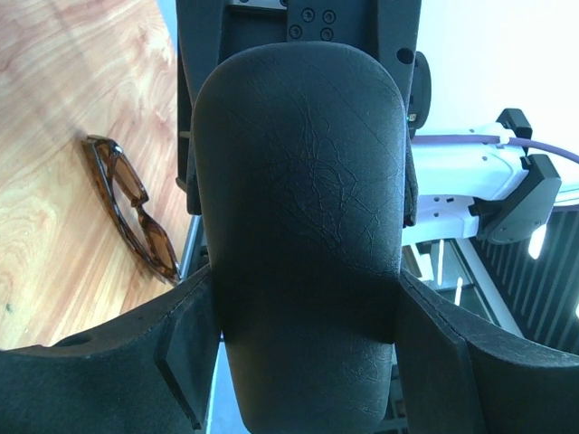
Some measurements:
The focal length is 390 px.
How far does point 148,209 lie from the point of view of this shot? About 398 millimeters.
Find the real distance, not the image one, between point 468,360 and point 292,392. About 68 millimeters.
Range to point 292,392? About 123 millimeters.
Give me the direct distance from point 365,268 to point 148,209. About 330 millimeters.
